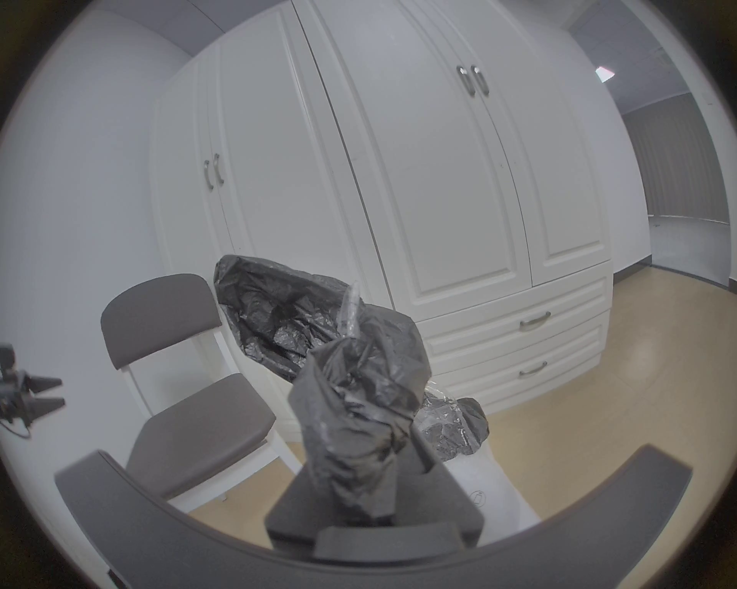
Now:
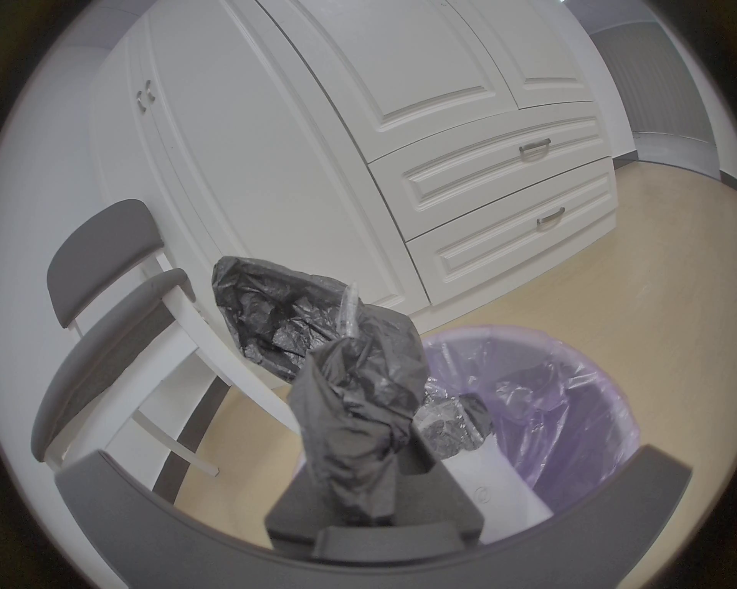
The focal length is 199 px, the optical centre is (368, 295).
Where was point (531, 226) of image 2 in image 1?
[514, 376]
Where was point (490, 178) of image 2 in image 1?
[489, 344]
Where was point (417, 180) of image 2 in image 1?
[433, 343]
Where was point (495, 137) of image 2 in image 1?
[504, 314]
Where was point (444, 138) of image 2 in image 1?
[462, 315]
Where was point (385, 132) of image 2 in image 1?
[419, 305]
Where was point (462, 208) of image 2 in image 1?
[461, 364]
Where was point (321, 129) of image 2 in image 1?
[371, 291]
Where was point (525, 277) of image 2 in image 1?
[501, 407]
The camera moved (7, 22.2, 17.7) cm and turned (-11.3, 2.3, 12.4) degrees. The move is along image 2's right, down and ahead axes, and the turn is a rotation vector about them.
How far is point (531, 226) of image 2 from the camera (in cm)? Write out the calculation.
In image 1: (514, 376)
Lens distortion: too large to triangulate
Depth ≈ 40.1 cm
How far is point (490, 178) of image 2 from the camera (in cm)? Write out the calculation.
In image 1: (489, 344)
Lens distortion: too large to triangulate
Depth ≈ 35.9 cm
